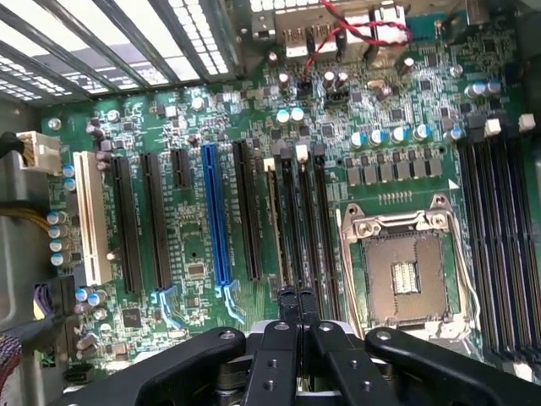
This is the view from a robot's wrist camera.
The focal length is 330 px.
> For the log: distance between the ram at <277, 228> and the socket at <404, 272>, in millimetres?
86 millimetres
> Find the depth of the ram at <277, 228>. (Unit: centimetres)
22 centimetres
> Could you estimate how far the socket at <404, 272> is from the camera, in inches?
8 inches
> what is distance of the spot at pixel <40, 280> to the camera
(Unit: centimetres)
22 centimetres
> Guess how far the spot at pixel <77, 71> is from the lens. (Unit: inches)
7 inches
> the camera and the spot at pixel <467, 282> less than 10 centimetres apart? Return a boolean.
False
